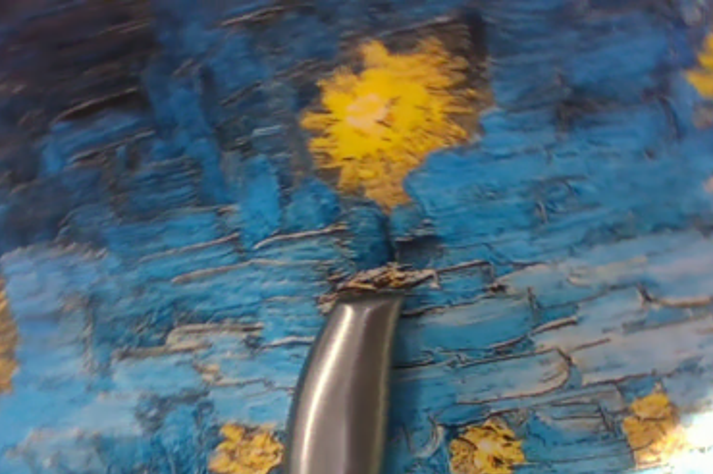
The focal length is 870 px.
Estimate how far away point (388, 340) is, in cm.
27.7
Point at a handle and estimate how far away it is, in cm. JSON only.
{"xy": [338, 422], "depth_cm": 27.5}
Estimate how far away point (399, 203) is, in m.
0.28
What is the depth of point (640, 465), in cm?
28.9
